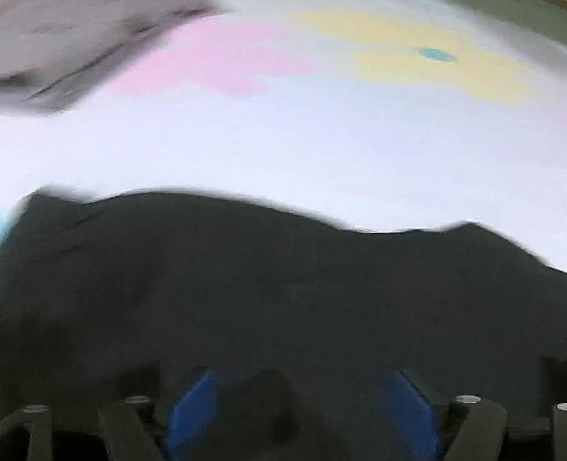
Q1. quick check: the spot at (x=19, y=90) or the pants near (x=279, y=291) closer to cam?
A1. The pants near (x=279, y=291) is nearer the lens.

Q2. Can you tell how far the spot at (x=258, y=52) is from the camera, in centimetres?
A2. It's about 44.7 cm away.

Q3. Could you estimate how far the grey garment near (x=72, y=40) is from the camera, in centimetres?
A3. About 36.6 cm from the camera.

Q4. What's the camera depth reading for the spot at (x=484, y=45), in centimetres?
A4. Around 58.9 cm.

